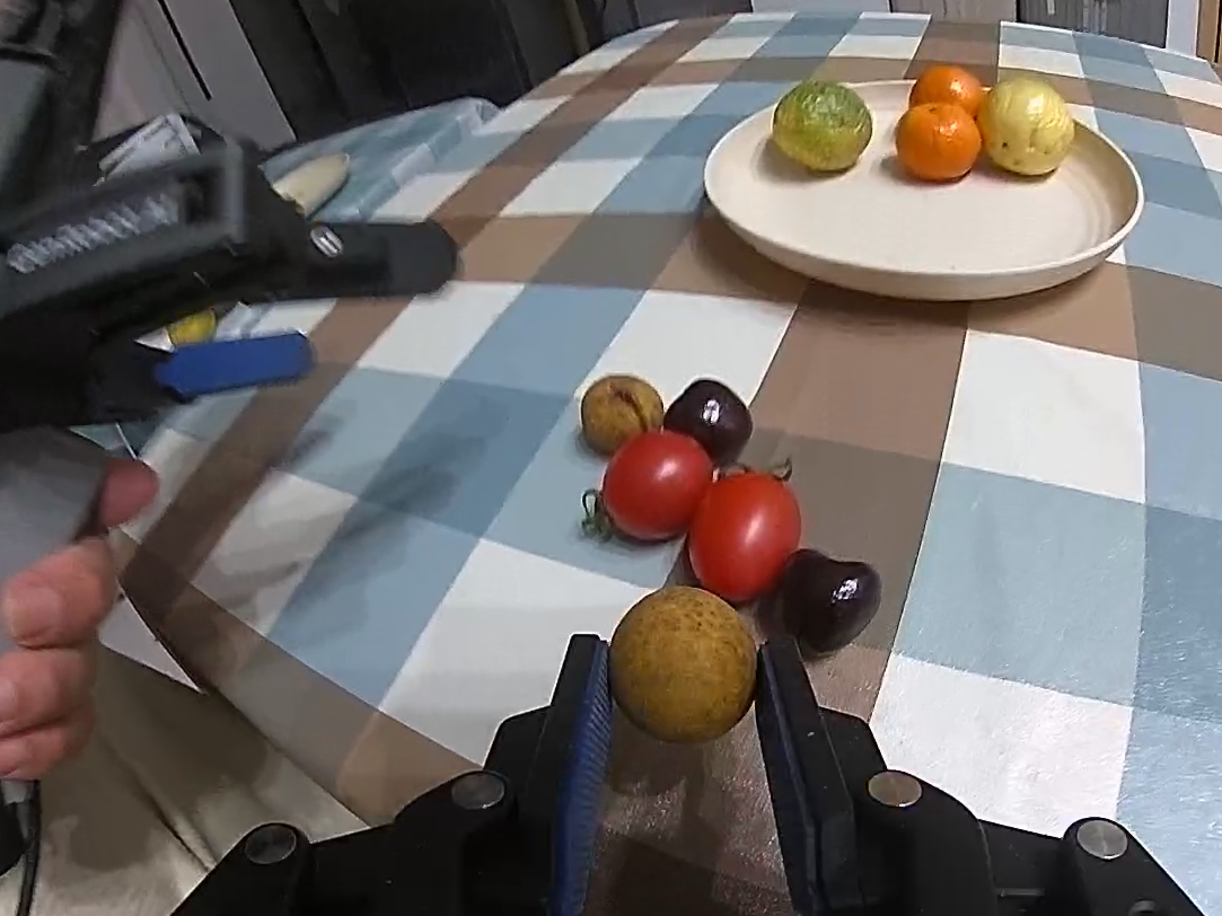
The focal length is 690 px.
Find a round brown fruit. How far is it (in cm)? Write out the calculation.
Location: (685, 667)
Endpoints: (676, 742), (688, 587)
Apparent size = √((688 − 676)² + (742 − 587)²) = 155 px
Actual size ≈ 2.8 cm
Depth = focal length × actual size / apparent size = 690 × 2.8 / 155 = 12.5 cm
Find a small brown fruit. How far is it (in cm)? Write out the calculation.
Location: (621, 410)
Endpoints: (580, 431), (654, 388)
Apparent size = √((654 − 580)² + (431 − 388)²) = 86 px
Actual size ≈ 2.9 cm
Depth = focal length × actual size / apparent size = 690 × 2.9 / 86 = 23.3 cm
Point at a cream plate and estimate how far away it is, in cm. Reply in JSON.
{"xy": [925, 238], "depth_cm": 27.8}
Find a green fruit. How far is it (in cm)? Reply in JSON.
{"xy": [820, 125], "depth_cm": 29.7}
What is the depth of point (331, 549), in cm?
24.4
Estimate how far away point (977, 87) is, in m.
0.29
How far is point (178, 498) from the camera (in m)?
0.29
